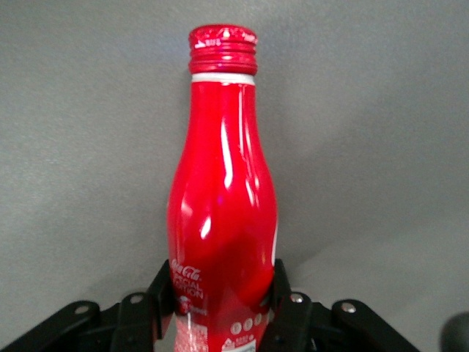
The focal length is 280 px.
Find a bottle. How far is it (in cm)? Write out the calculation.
Location: (222, 205)
Endpoints: (171, 188), (273, 188)
Size in pixels = 273 - 171 = 102 px
True size: about 4.2 cm
Depth = focal length * true size / size in pixels = 280 * 4.2 / 102 = 11.5 cm
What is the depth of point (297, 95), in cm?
14.7
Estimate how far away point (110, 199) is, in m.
0.148
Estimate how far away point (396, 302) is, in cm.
18.4
